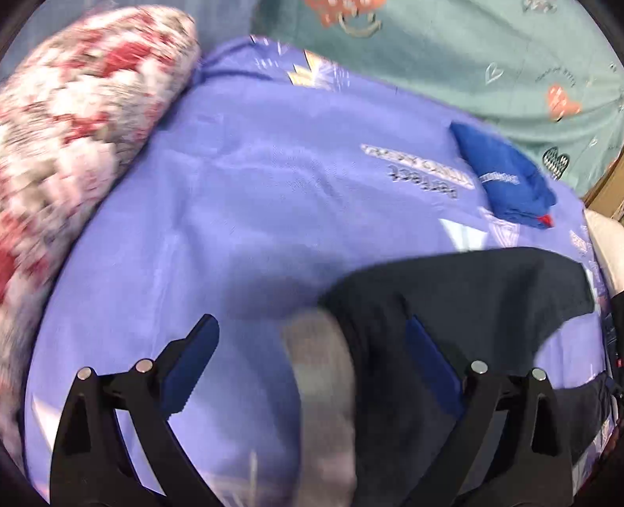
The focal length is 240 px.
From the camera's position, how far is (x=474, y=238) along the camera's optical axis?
10.10 inches

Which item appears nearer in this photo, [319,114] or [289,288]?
[289,288]

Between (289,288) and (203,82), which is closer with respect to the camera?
(289,288)

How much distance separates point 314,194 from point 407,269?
0.377 ft

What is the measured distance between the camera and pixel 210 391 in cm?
14.0

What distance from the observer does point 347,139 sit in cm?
27.1

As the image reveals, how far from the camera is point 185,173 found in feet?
0.727

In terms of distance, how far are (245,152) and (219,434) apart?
0.877 ft

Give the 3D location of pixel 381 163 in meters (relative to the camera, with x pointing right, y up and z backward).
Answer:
(0.081, 0.105, -0.260)

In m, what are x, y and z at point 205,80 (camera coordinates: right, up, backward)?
(-0.174, 0.283, -0.295)

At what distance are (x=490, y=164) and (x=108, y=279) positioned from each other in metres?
0.514

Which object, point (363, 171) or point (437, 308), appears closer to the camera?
point (437, 308)

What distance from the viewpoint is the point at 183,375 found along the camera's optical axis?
72 mm

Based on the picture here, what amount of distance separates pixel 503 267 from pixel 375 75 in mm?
408

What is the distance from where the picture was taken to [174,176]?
21.7cm

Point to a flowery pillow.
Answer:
[75, 128]

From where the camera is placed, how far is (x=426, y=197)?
0.257 m

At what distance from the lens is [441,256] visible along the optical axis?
224 mm
